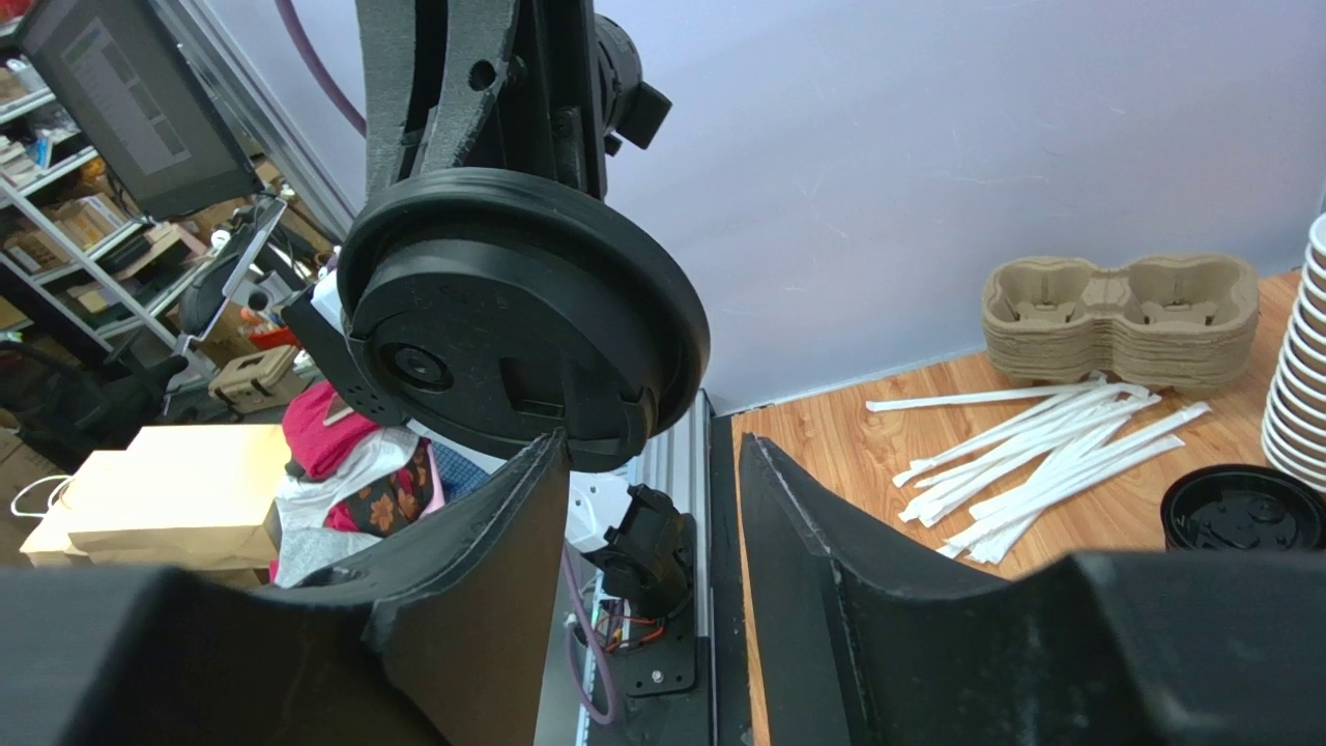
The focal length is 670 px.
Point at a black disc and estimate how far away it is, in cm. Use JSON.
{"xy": [526, 327], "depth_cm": 13.5}
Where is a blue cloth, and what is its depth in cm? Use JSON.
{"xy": [453, 462], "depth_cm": 90.5}
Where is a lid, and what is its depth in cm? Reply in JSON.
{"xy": [1236, 506], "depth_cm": 48.2}
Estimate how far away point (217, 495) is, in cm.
100.3
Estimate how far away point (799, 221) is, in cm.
74.5
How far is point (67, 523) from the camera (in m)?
1.027
